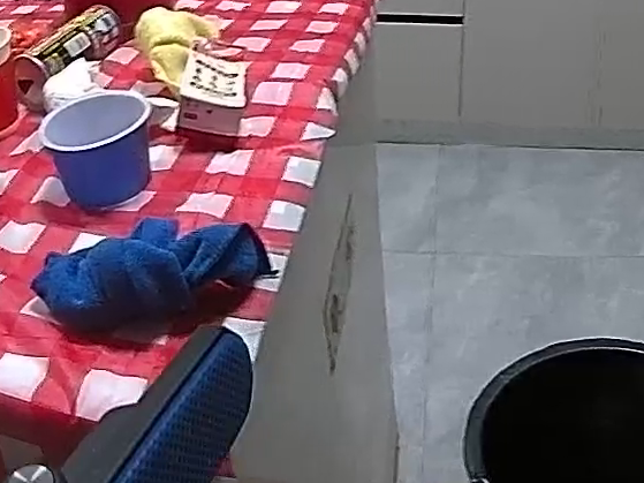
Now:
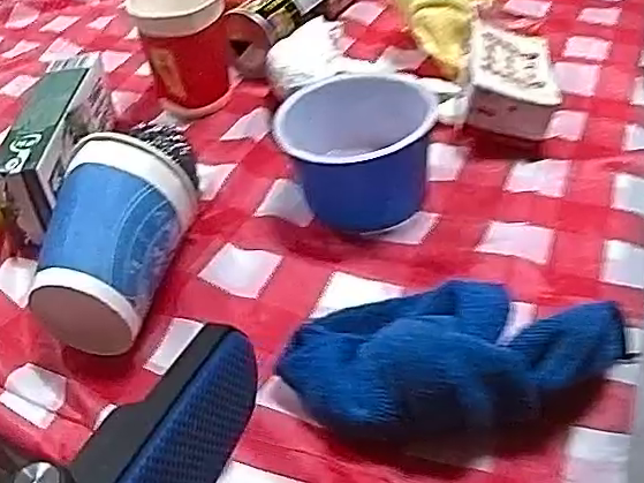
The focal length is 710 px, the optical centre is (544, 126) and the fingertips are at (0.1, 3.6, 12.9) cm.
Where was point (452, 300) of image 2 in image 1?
[139, 228]
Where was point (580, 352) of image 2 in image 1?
[214, 252]
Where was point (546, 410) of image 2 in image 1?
[201, 302]
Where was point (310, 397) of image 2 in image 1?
[50, 299]
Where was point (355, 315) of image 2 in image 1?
[85, 250]
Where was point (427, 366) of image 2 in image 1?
[113, 260]
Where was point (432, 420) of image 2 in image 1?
[122, 303]
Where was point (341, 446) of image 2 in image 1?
[72, 334]
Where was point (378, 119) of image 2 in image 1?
[114, 125]
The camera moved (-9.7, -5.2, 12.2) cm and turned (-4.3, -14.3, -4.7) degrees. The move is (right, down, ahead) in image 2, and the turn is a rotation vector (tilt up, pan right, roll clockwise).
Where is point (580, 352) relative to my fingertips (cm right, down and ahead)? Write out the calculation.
Match in image 1: (214, 252)
Lens distortion: large, but it mostly cancels out here
Corrected for the turn = (214, 252) rotated by (4.3, 14.3, 4.7) degrees = (406, 172)
Disparity in y = 172 - 352 = -180 px
Pixels from centre = 172 - 126 = 46 px
Depth = (focal length * move down - pixels from centre * move ahead) / disparity = (710 * (-5.2) - 46 * 12.2) / (-180) = (-3692 - 561.2) / (-180) = -4253.2 / (-180) = 23.6 cm
Right of the camera ≈ 1.2 cm
Down from the camera ≈ 7.8 cm
From the fingertips = (right, down, depth) - fingertips = (1.2, 7.8, 23.6) - (0.1, 3.6, 12.9) = (1.1, 4.2, 10.7) cm
Between the fingers? no
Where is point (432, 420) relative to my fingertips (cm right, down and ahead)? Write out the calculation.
Match in image 1: (122, 303)
Lens distortion: large, but it mostly cancels out here
Corrected for the turn = (122, 303) rotated by (4.3, 14.3, 4.7) degrees = (329, 208)
Disparity in y = 208 - 420 = -212 px
Pixels from centre = 208 - 126 = 82 px
Depth = (focal length * move down - pixels from centre * move ahead) / disparity = (710 * (-5.2) - 82 * 12.2) / (-212) = (-3692 - 1000.4) / (-212) = -4692.4 / (-212) = 22.1 cm
Right of the camera ≈ -3.8 cm
Down from the camera ≈ 9.8 cm
From the fingertips = (right, down, depth) - fingertips = (-3.8, 9.8, 22.1) - (0.1, 3.6, 12.9) = (-3.9, 6.2, 9.2) cm
Between the fingers? no
